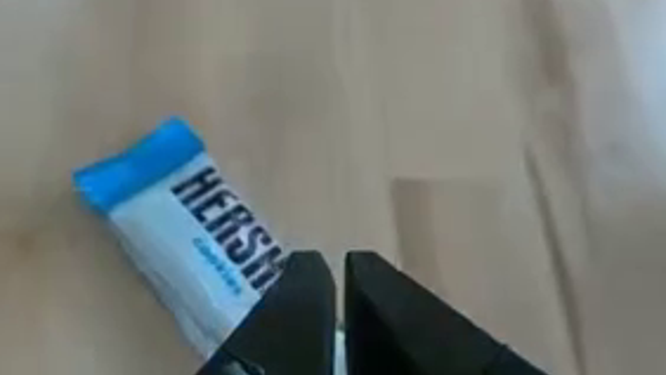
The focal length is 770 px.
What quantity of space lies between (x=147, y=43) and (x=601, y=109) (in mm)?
137

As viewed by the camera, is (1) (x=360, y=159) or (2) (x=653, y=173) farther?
(2) (x=653, y=173)

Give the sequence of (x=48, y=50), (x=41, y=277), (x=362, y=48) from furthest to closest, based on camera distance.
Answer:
1. (x=362, y=48)
2. (x=48, y=50)
3. (x=41, y=277)

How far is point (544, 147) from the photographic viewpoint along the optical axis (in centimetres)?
22.8

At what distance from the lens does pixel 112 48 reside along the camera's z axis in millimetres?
202

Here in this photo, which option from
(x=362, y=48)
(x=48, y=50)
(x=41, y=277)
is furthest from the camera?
(x=362, y=48)

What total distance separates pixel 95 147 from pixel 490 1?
0.431 ft

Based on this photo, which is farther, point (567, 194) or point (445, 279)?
point (567, 194)

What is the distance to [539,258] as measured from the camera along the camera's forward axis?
0.21 m

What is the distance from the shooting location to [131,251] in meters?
0.18

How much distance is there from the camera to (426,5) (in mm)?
237

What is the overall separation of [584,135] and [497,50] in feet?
0.12

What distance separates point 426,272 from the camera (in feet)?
0.66

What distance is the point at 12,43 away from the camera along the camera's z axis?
19.4cm

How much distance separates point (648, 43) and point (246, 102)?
13.7 centimetres

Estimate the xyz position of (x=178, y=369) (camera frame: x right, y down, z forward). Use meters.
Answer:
(-0.035, 0.041, 0.175)

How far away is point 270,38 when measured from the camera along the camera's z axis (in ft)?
0.71

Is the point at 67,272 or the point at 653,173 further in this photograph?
the point at 653,173

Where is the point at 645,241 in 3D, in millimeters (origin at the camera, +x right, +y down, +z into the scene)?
(88, 15, 226)

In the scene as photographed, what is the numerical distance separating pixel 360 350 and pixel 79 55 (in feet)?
0.45

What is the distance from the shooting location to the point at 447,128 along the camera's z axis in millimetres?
221

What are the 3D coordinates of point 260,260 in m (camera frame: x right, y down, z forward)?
(-0.017, 0.017, 0.179)

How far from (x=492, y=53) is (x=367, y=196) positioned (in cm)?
6.6
